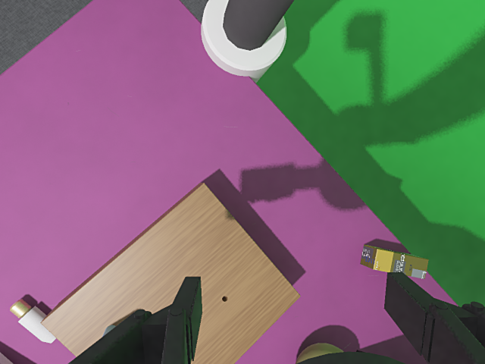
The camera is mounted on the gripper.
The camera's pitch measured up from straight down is 13 degrees.
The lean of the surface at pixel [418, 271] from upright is 90 degrees.
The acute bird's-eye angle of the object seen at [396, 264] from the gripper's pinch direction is 14 degrees.
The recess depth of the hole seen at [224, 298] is 0.7 cm.
